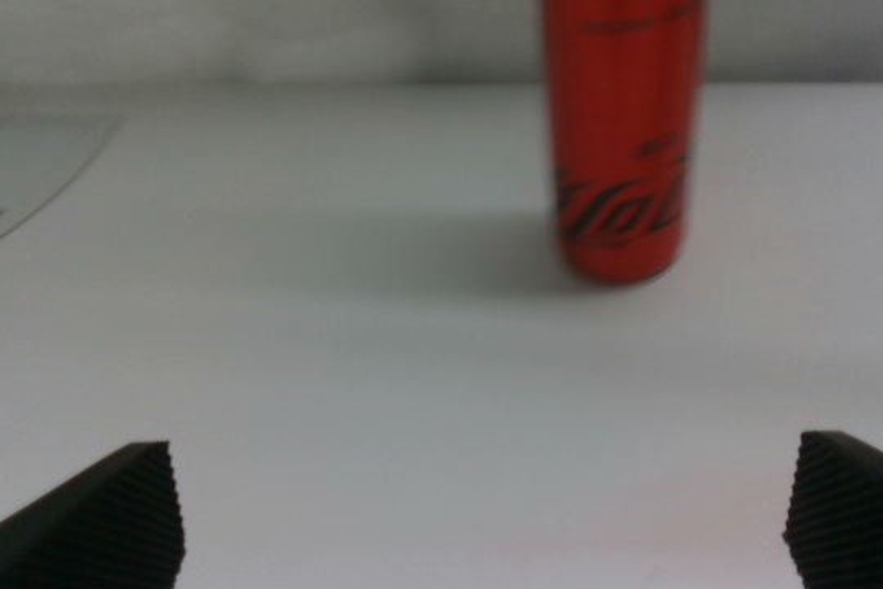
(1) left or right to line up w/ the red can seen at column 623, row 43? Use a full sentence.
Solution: Relative to the gripper, the red can is on the right.
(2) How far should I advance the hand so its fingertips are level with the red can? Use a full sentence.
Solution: In the gripper's forward direction, the gap from the tips to the red can measures 6.1 inches.
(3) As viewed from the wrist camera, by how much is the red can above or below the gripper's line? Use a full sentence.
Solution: For the arm to point straight at the red can, its up/down shift in the gripper's own frame is 2.6 inches up.
